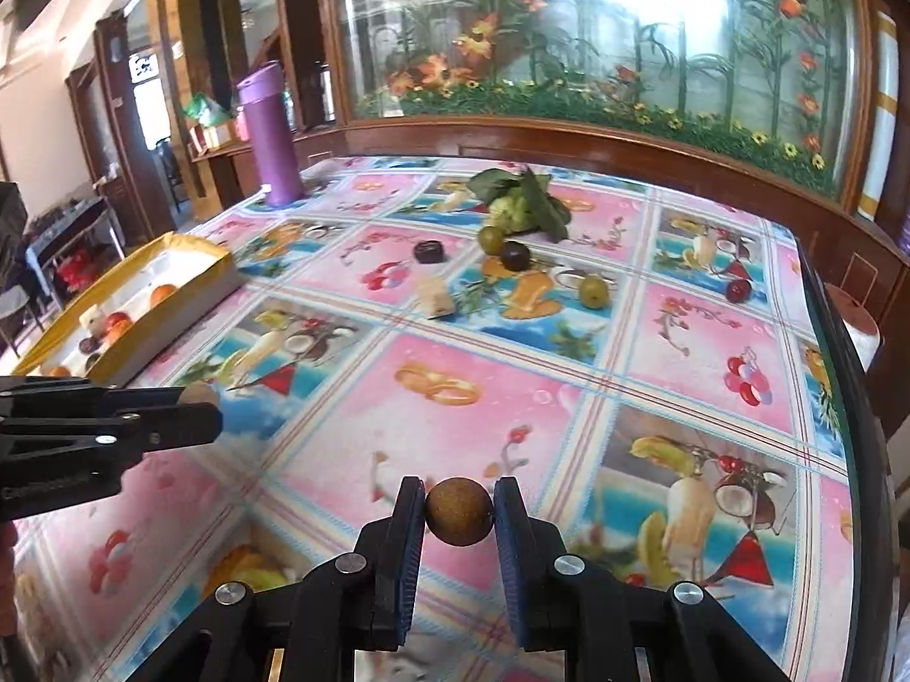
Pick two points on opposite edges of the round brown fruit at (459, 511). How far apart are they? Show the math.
Real size ≈ 2.1 cm
Endpoints: (459, 477), (459, 545)
Size in pixels = 545 - 477 = 68 px
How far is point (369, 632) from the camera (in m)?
0.064
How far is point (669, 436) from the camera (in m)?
0.192
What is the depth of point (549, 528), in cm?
9.5
